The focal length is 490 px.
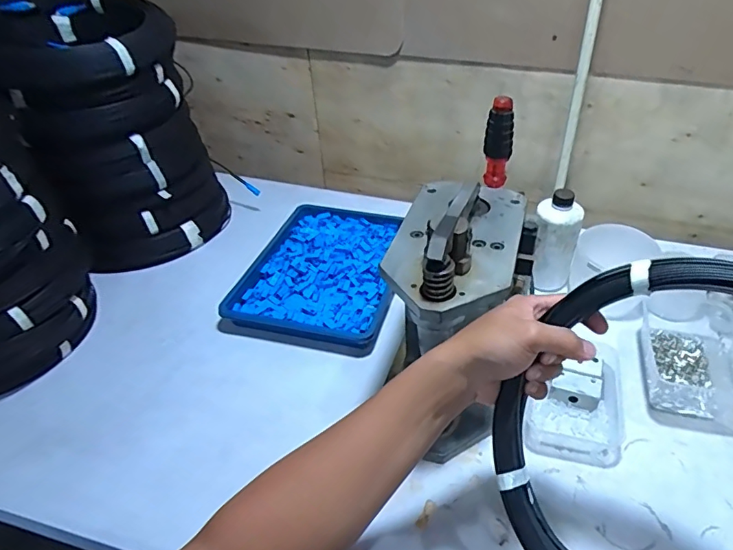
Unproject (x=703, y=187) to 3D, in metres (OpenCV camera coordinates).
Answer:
(0.656, -0.171, 0.885)

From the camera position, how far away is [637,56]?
2.693ft

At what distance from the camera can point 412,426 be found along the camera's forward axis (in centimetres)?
37.5

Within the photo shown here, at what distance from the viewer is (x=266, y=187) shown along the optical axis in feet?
3.529

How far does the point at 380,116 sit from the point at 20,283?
0.705 m

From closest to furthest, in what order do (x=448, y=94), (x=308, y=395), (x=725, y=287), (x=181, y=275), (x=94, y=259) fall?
(x=725, y=287), (x=308, y=395), (x=94, y=259), (x=181, y=275), (x=448, y=94)

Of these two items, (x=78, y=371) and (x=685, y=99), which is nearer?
(x=78, y=371)

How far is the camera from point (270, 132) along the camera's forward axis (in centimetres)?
116.0

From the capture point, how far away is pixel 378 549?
18.71 inches

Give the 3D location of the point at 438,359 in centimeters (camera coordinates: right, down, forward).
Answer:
(5.9, 6.8, 37.9)

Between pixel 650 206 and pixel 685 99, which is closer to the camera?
pixel 685 99

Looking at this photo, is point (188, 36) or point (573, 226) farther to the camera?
point (188, 36)

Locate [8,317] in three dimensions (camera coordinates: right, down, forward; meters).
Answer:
(-0.413, 0.054, 0.626)

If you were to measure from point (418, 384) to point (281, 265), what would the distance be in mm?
502

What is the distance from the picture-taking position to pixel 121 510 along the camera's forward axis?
0.537 meters

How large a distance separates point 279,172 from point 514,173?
54.5cm

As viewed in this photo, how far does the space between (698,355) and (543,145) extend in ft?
1.678

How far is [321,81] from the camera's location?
1040 mm

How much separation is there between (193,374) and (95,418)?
11.8 cm

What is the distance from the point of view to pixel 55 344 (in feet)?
2.233

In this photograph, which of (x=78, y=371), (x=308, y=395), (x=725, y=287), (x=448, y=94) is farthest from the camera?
(x=448, y=94)

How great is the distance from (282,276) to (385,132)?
17.38 inches

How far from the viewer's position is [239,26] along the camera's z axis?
1027mm
